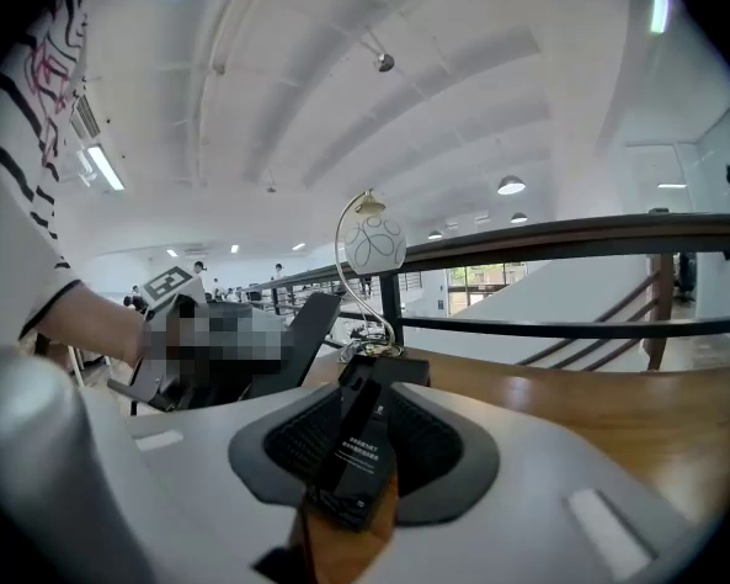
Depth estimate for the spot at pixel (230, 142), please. about 2563mm
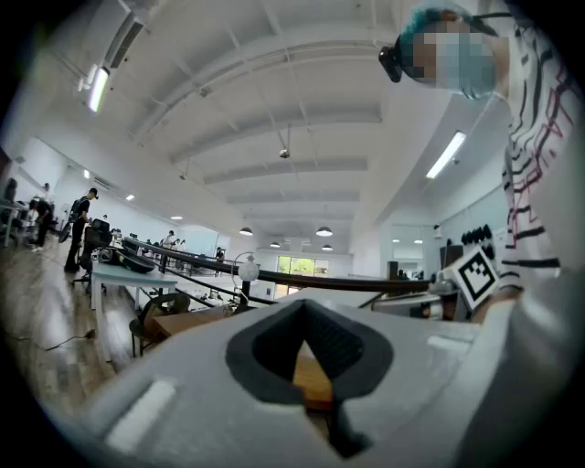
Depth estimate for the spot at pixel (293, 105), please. about 2144mm
